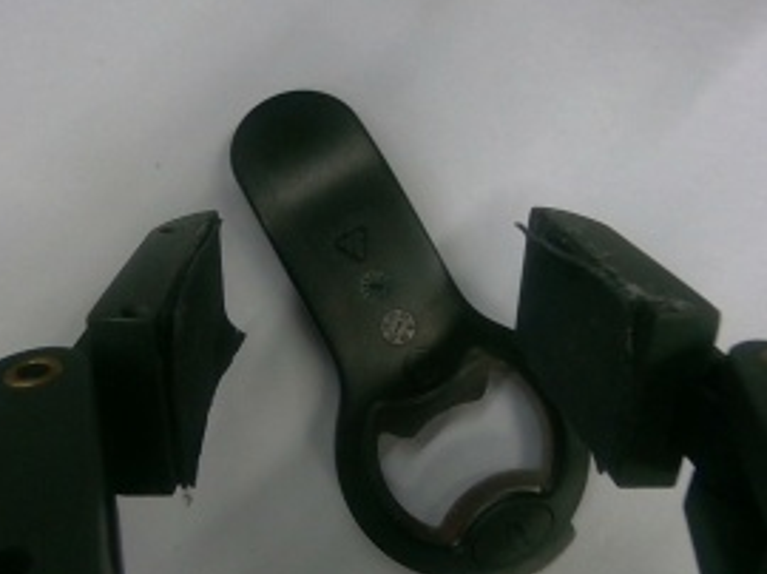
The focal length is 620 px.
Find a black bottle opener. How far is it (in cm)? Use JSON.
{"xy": [419, 350], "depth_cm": 10.9}
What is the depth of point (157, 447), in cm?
7.3
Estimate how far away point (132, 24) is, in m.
0.128
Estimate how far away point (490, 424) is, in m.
0.116
